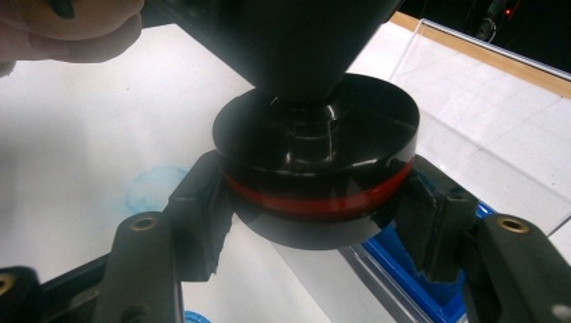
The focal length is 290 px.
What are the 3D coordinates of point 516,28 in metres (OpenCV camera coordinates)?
(1.152, -0.659, 1.447)

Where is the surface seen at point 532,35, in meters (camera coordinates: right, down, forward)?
(1.173, -0.596, 1.378)

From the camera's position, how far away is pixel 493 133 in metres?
0.26

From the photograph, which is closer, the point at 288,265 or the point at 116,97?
the point at 288,265

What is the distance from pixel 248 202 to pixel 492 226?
0.06 metres

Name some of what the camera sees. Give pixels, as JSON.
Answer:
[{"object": "red band", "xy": [317, 206]}]

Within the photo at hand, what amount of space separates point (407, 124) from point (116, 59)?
14.21 inches

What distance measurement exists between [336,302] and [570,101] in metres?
0.33

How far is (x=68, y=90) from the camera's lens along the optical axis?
0.29 metres

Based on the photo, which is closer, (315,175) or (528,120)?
(315,175)

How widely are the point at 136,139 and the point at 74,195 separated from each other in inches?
2.51

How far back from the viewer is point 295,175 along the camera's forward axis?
0.226 ft

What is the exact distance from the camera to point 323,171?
0.07 metres

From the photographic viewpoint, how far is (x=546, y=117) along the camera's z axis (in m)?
0.28

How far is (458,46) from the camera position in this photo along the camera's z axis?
0.41 meters

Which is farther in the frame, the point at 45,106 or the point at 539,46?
the point at 539,46

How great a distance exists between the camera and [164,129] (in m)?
0.25

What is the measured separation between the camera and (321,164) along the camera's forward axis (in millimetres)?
70
